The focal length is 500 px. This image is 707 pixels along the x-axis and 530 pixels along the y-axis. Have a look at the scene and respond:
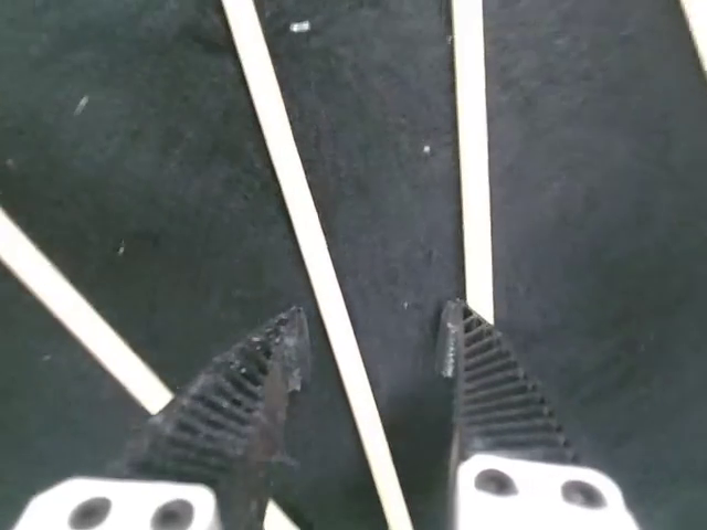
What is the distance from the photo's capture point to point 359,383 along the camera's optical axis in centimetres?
12.9

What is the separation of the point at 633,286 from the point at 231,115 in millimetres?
106

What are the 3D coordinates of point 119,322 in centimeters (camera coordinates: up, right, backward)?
(-1.4, -6.0, -12.3)

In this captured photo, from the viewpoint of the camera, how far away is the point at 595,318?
0.127 m

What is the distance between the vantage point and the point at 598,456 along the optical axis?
0.442ft

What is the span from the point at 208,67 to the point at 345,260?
53 millimetres

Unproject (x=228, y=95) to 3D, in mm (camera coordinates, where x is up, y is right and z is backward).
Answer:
(39, -31, -113)

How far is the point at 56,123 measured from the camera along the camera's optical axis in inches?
4.44

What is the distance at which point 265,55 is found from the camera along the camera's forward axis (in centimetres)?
11.2

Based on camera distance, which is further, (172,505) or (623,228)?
(623,228)

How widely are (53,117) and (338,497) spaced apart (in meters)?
0.118

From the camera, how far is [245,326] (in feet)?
0.409

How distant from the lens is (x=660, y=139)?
119 mm

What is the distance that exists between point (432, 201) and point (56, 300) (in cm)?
9.4

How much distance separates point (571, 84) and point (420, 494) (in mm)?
111

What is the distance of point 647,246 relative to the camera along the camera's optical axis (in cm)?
12.4

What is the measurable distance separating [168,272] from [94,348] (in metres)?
0.027

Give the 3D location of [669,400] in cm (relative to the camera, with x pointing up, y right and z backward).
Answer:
(-3.5, 8.0, -13.1)

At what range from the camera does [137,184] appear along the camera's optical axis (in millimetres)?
116

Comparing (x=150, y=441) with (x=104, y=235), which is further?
(x=104, y=235)

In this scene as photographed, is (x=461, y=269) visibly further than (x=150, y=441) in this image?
Yes
